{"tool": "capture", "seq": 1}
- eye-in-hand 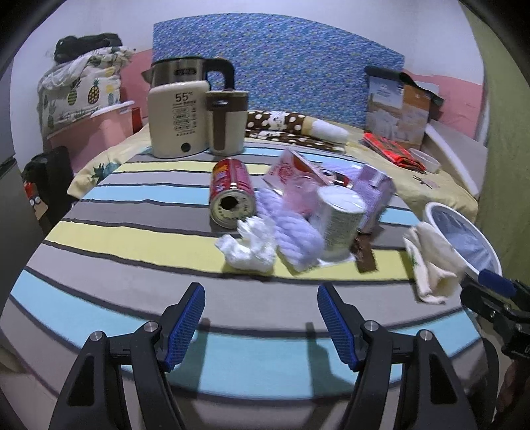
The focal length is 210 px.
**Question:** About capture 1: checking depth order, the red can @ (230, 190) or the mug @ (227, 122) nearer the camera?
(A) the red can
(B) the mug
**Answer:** (A)

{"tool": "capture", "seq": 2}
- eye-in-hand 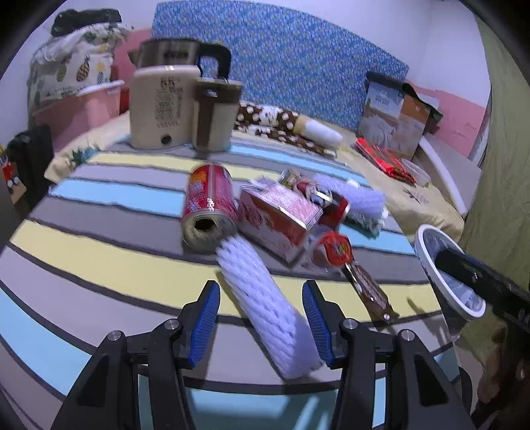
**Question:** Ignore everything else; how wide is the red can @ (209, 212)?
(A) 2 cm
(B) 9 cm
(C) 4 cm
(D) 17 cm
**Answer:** (C)

